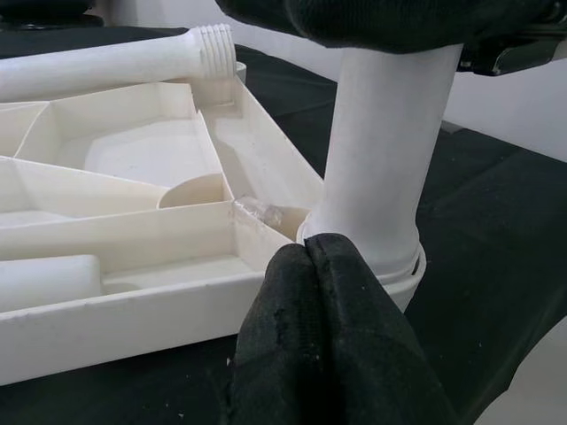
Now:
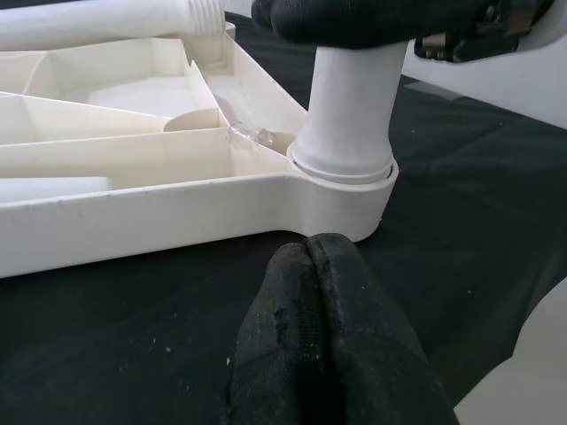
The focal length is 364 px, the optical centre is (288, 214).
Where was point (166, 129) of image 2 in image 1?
[162, 204]
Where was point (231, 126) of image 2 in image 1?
[235, 199]
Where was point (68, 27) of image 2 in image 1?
[74, 76]
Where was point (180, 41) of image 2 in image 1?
[188, 85]
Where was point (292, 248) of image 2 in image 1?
on the gripper
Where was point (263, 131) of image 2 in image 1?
[270, 207]
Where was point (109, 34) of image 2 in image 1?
[116, 80]
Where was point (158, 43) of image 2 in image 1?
[165, 88]
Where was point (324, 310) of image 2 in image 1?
on the gripper
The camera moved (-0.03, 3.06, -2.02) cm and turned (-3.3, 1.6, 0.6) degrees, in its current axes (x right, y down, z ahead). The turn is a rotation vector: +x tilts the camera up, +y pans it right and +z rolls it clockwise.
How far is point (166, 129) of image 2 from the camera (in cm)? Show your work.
Match in image 1: (162, 204)
Lens distortion: small
Corrected for the turn = (162, 204) rotated by (3.3, -1.6, -0.6) degrees = (150, 184)
Disparity in y = 184 - 129 = 55 px
Pixels from centre = 184 - 214 = -30 px
Depth = (focal length · move down - pixels from centre · move ahead) / disparity = (364 · 3.06 - (-30) · (-2.02)) / 55 = (1113.84 - 60.6) / 55 = 1053.24 / 55 = 19.1 cm
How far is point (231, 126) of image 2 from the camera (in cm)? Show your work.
Match in image 1: (235, 199)
Lens distortion: small
Corrected for the turn = (235, 199) rotated by (3.3, -1.6, -0.6) degrees = (224, 178)
Disparity in y = 178 - 126 = 52 px
Pixels from centre = 178 - 214 = -36 px
Depth = (focal length · move down - pixels from centre · move ahead) / disparity = (364 · 3.06 - (-36) · (-2.02)) / 52 = (1113.84 - 72.72) / 52 = 1041.12 / 52 = 20.0 cm
